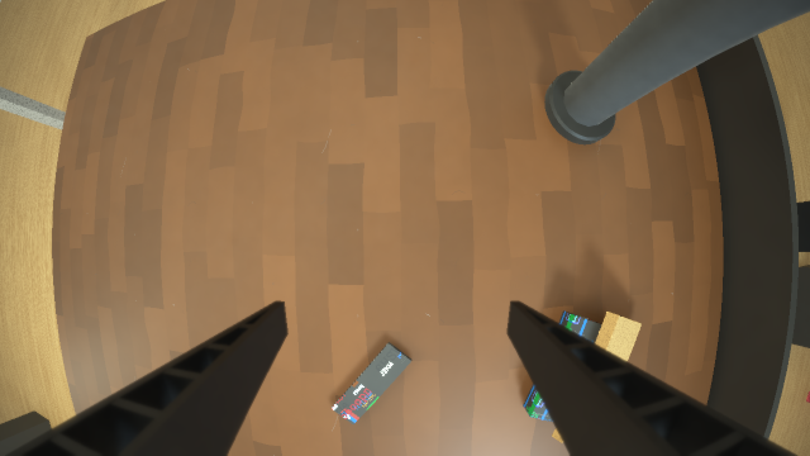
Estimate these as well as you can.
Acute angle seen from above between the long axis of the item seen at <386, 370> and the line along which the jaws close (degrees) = 51
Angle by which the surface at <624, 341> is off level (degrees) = 29
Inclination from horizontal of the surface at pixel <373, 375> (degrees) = 1
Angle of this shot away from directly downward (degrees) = 3
